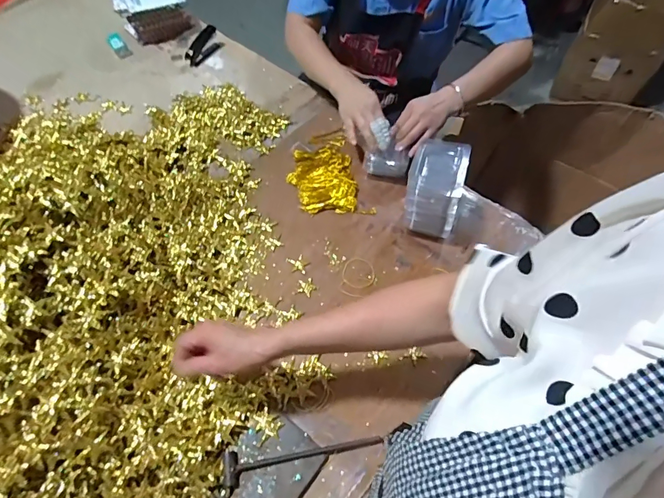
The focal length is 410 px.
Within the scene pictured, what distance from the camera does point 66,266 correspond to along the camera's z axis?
535 millimetres

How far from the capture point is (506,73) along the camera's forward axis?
760 mm

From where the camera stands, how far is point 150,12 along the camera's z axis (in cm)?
94.9

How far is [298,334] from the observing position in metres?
0.450

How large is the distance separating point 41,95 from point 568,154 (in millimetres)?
1361

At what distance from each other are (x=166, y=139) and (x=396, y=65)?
0.562 metres

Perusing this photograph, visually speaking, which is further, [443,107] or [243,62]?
[243,62]

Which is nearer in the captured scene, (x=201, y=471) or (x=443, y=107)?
(x=201, y=471)

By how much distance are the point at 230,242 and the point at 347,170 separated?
267mm

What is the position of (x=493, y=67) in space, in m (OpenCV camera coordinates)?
(0.305, -0.342, 0.772)

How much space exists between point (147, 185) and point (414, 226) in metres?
0.455

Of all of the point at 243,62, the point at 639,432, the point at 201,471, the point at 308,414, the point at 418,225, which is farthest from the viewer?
the point at 243,62

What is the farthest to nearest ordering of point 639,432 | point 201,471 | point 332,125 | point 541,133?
point 541,133 > point 332,125 > point 201,471 > point 639,432

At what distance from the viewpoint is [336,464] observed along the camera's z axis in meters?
0.535

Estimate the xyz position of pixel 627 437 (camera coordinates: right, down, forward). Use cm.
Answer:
(12.4, 7.9, 17.2)

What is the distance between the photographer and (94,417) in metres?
0.465

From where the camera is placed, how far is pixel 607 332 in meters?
0.200

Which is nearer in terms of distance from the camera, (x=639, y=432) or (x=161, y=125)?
(x=639, y=432)

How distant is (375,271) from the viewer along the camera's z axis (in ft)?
2.224

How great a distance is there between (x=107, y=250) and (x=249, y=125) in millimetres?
396

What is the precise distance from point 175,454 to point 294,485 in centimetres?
15.3

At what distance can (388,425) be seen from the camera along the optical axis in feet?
1.828

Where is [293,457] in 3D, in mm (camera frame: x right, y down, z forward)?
(-50, 271, 533)
